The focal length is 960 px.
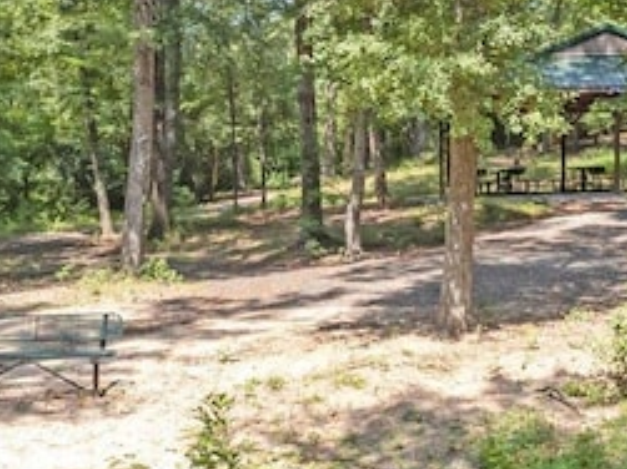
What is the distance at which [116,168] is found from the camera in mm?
29589

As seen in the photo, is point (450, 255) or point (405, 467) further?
point (450, 255)

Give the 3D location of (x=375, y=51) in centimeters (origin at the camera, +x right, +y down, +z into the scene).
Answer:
(57, -165, 863)

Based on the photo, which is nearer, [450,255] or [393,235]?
[450,255]

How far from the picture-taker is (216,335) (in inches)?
446

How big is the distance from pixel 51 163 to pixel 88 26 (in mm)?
13817

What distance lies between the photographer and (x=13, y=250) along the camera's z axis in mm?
22907

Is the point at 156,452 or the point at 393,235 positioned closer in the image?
the point at 156,452

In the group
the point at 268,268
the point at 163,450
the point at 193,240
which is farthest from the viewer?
the point at 193,240

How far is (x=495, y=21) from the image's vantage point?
8672 mm

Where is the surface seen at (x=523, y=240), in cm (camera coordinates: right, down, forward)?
(382, 12, 1725)

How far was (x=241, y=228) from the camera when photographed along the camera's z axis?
904 inches

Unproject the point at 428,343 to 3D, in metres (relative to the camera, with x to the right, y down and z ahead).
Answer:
(1.20, 1.13, 9.87)

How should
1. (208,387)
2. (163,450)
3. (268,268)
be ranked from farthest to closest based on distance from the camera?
1. (268,268)
2. (208,387)
3. (163,450)

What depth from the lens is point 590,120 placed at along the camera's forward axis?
24502 mm

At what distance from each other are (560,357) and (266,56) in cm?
1495

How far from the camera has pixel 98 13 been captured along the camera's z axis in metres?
19.7

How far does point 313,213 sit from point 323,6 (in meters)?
7.85

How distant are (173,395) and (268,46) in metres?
14.0

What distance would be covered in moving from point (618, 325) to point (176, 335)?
5428 mm

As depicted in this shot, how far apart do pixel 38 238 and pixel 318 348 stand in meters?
17.6

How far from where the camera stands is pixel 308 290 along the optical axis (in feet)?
45.9

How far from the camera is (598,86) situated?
74.0 ft
